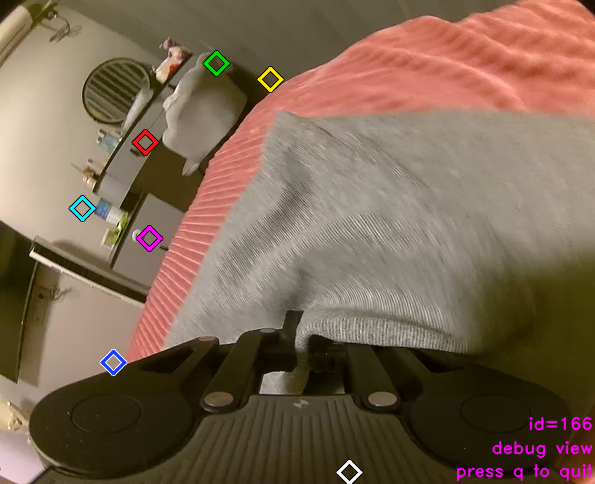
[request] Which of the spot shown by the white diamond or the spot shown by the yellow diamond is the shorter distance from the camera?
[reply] the spot shown by the white diamond
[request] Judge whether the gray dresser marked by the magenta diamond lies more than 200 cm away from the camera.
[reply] no
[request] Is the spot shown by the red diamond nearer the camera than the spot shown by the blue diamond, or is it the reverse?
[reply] the spot shown by the red diamond
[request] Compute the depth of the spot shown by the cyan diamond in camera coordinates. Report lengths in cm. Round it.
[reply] 118 cm
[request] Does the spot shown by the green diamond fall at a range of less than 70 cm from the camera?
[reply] no
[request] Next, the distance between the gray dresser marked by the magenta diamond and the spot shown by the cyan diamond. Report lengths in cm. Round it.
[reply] 57 cm
